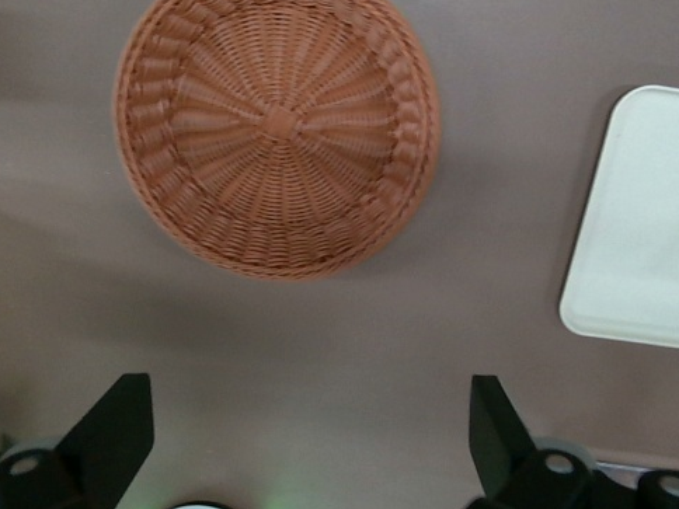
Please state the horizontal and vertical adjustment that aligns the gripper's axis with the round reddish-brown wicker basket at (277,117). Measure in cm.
Left 6.2 centimeters, up 7.9 centimeters.
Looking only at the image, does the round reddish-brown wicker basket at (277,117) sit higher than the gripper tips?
Yes.
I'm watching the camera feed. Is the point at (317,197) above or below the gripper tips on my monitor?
Above.
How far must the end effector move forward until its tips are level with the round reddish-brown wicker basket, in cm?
38.1 centimeters.
